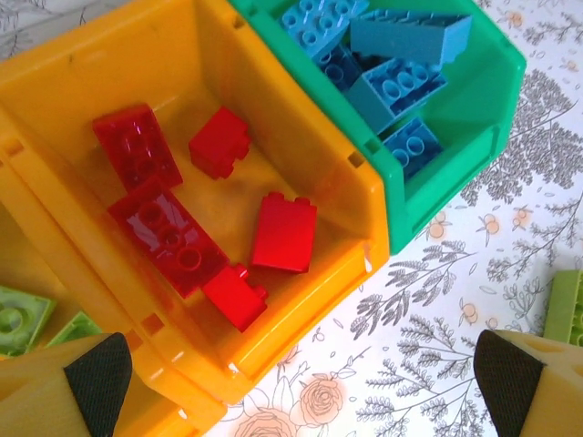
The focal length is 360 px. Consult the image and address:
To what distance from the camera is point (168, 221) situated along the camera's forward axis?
0.196 m

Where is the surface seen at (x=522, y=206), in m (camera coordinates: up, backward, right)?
(0.010, -0.276, 0.179)

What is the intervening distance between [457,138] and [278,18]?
0.147m

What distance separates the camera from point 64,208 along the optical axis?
0.451 feet

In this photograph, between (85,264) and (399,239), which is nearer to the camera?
(85,264)

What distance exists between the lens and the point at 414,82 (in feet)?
0.710

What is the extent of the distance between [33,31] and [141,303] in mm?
211

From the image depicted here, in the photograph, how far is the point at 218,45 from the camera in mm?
189

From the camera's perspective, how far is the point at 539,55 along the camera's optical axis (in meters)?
0.312

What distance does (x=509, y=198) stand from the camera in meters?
0.275

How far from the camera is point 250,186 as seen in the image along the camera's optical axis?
0.764 ft

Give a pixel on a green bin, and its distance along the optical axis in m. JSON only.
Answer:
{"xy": [455, 118], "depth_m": 0.250}

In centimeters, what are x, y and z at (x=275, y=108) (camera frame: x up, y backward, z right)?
(5.7, -18.3, -1.0)

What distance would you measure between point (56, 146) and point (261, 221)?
0.120m

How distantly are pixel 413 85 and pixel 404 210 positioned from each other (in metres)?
0.083

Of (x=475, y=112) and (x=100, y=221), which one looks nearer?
(x=100, y=221)

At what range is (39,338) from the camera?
18.8 cm

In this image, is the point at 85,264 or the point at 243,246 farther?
the point at 243,246
